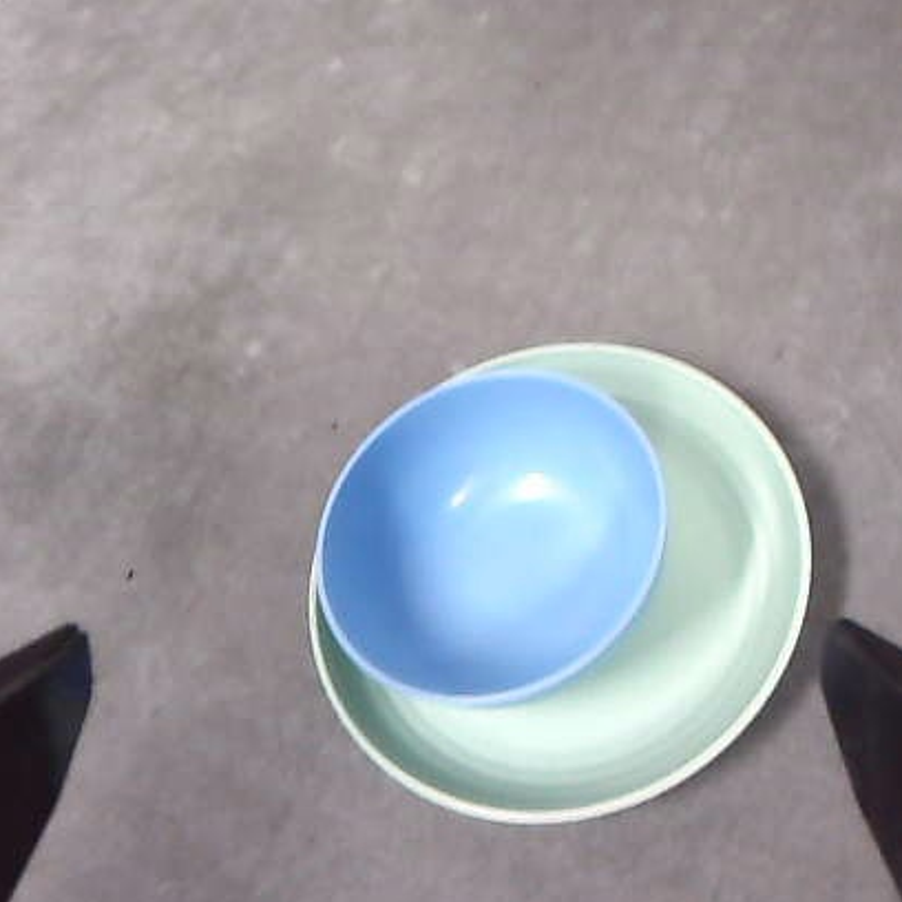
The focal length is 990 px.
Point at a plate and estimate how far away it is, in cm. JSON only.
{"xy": [602, 743], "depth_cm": 36.5}
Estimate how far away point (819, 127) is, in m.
0.481
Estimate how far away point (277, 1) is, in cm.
70.5
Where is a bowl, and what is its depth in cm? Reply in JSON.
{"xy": [489, 551], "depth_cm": 41.9}
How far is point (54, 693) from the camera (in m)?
0.114
